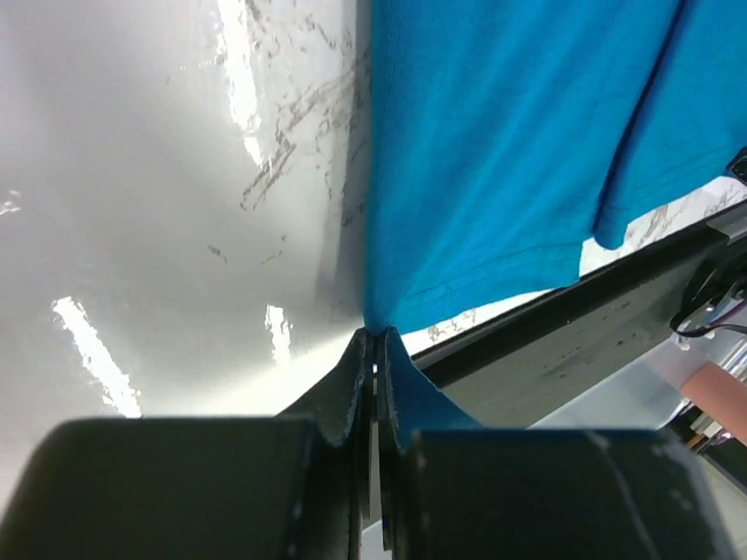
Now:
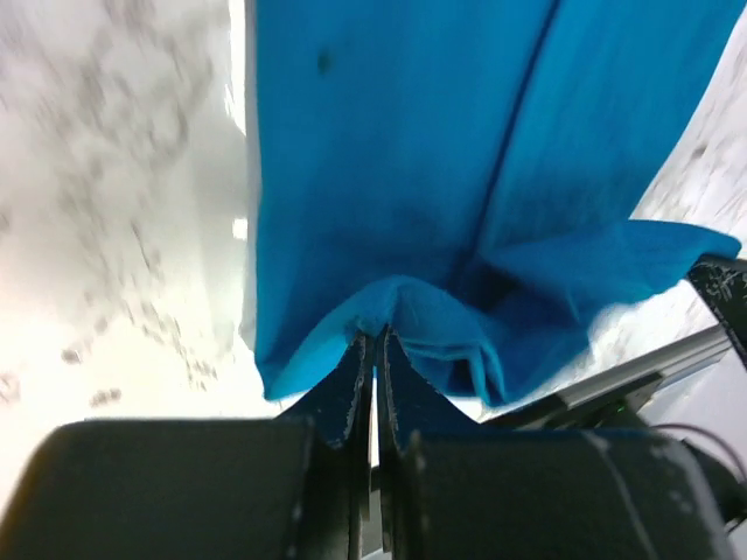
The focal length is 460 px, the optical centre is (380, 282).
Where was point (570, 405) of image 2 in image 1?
[730, 238]
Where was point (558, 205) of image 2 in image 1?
out of view
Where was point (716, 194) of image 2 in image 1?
out of view
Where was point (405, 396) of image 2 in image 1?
on the gripper
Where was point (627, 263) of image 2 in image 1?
out of view
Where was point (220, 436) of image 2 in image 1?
on the gripper
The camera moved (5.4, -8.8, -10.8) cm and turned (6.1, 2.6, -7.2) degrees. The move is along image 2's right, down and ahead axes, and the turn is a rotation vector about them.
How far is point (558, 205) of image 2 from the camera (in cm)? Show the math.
In image 1: out of view, so can't triangulate
Estimated depth: about 23.1 cm
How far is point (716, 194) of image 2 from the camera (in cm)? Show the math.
In image 1: out of view, so can't triangulate
Estimated depth: about 32.4 cm
